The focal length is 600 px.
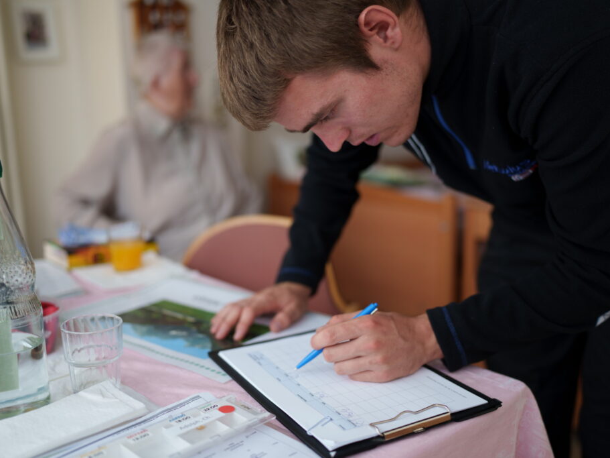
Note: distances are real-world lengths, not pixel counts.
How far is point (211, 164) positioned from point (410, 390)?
201cm

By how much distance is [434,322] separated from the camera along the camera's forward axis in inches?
33.7

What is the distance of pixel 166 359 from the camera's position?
911 mm

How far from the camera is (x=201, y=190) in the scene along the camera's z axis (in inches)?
101

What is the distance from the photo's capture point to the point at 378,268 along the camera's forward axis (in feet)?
9.25

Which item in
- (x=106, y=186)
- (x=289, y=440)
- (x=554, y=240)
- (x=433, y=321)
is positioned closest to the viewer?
(x=289, y=440)

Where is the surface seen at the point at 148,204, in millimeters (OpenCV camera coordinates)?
(-639, -102, 2465)

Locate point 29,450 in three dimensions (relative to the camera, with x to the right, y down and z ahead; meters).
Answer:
(-0.29, 0.23, 0.63)

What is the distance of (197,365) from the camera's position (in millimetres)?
889

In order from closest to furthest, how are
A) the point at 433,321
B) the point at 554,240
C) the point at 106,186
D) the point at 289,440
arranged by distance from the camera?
the point at 289,440
the point at 433,321
the point at 554,240
the point at 106,186

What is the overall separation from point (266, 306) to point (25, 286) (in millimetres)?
411

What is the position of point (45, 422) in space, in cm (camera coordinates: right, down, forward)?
(-29, 22, 68)

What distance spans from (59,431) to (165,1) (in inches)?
94.8

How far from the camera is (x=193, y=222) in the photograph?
2.56m

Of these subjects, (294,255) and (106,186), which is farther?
(106,186)

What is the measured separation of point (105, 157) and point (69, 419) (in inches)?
72.8

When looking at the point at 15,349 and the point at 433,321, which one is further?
the point at 433,321

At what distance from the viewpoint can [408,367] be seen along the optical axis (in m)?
0.82

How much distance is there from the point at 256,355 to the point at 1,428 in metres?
0.35

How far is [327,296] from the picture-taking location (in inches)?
56.3

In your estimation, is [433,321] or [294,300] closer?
[433,321]

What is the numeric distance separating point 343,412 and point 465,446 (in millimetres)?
150

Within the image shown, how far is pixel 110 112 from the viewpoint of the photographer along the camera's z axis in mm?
2780
